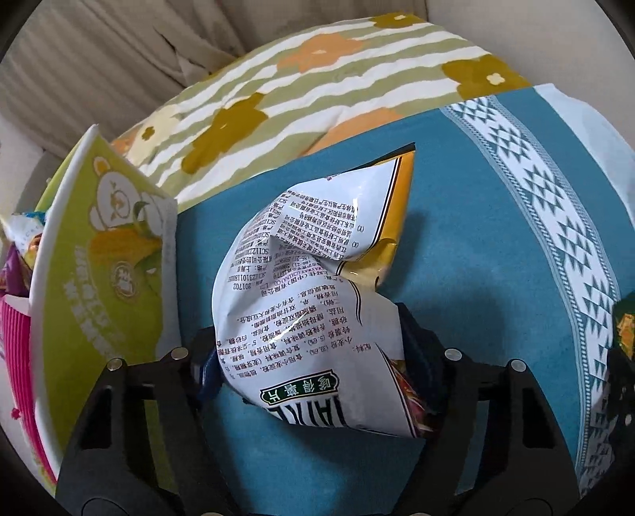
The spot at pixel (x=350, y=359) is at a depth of 7 centimeters.
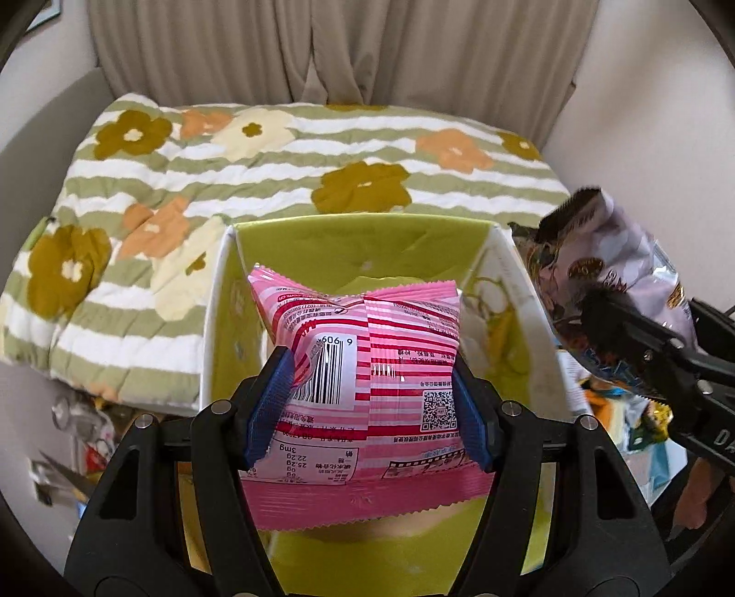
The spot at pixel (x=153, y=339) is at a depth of 44 centimeters.
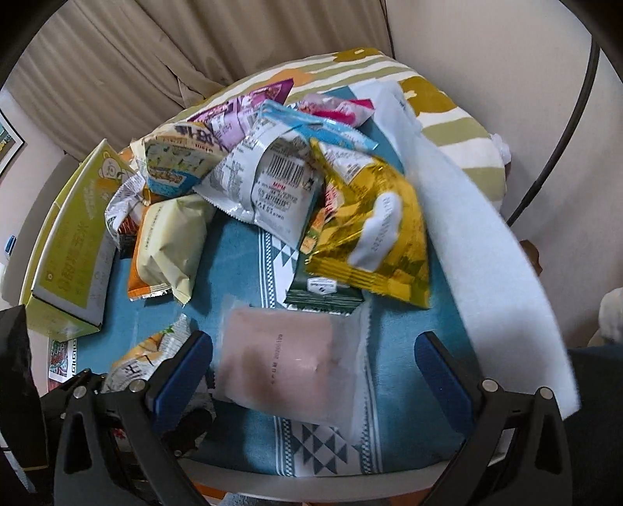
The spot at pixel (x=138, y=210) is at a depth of 22 centimeters.
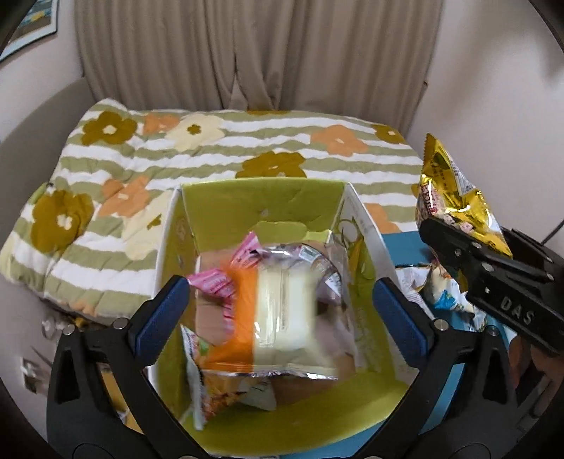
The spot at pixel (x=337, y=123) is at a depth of 113 centimeters.
